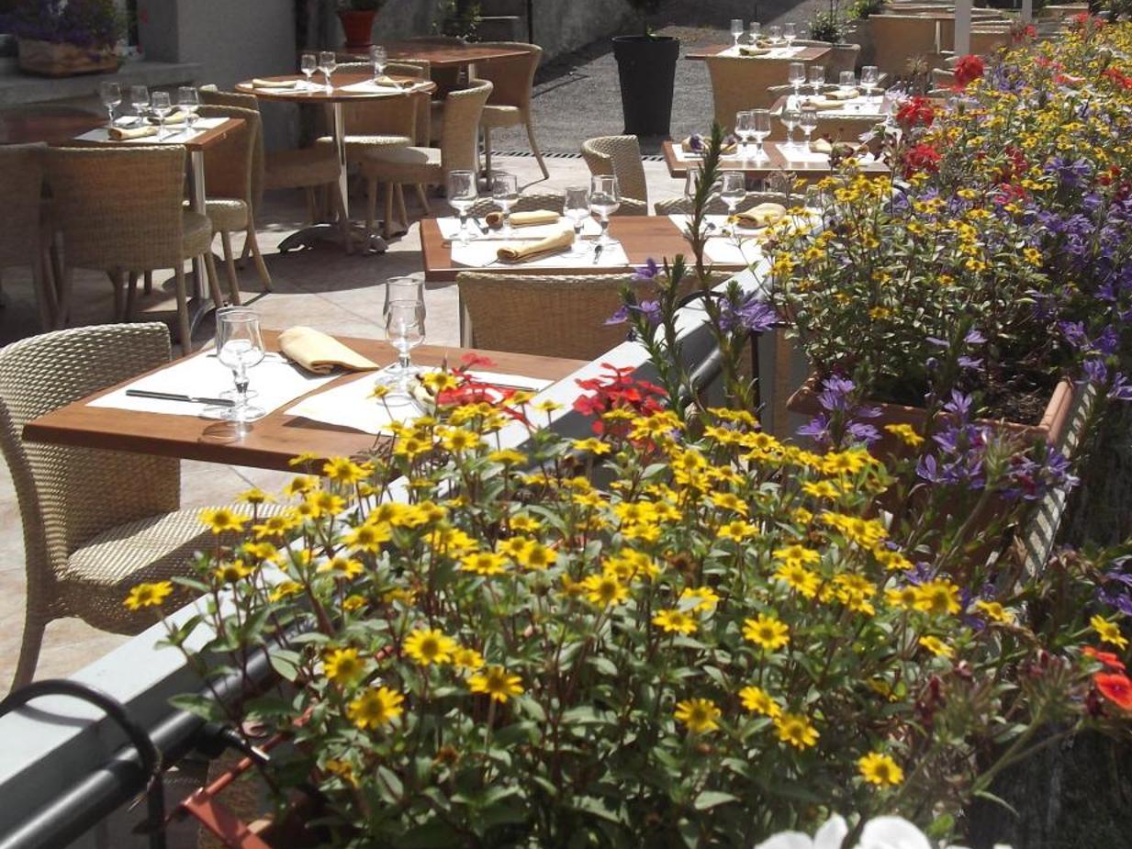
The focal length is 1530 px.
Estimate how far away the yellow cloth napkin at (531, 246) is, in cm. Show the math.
Opposite edges: (497, 260), (575, 235)
True span ≈ 21.4 cm
Span in the image = sqrt((575 - 497)^2 + (260 - 235)^2) = 82 px
Depth = focal length * true span / span in the image = 1530 * 21.4 / 82 = 399.3 cm
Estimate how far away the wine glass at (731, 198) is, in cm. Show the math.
Opposite edges: (723, 171), (728, 226)
True span ≈ 14.8 cm
Span in the image = sqrt((728 - 723)^2 + (226 - 171)^2) = 55 px
Depth = focal length * true span / span in the image = 1530 * 14.8 / 55 = 411.7 cm
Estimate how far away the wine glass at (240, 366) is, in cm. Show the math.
Opposite edges: (239, 306), (239, 424)
True span ≈ 21.1 cm
Span in the image = 424 - 306 = 118 px
Depth = focal length * true span / span in the image = 1530 * 21.1 / 118 = 273.6 cm
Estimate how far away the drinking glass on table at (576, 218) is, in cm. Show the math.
Opposite edges: (575, 187), (578, 243)
True span ≈ 15.3 cm
Span in the image = sqrt((578 - 575)^2 + (243 - 187)^2) = 56 px
Depth = focal length * true span / span in the image = 1530 * 15.3 / 56 = 418.0 cm
